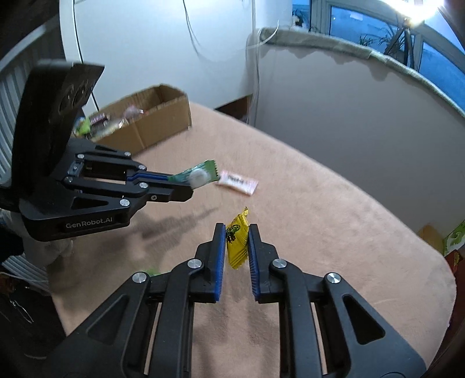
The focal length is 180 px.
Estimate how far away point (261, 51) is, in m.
0.581
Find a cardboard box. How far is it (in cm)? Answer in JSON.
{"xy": [163, 113], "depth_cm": 26.5}
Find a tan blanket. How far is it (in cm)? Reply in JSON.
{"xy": [322, 223], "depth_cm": 18.1}
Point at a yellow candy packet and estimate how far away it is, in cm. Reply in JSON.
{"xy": [238, 230], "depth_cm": 12.2}
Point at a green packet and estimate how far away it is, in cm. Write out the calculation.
Location: (204, 174)
Endpoints: (191, 168), (197, 187)
Span in the image = sqrt((197 - 191)^2 + (187 - 168)^2) = 20 px
Real span ≈ 1.9 cm
Depth = focal length * real span / span in the image = 180 * 1.9 / 20 = 17.1 cm
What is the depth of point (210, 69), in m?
0.543
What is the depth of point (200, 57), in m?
0.482
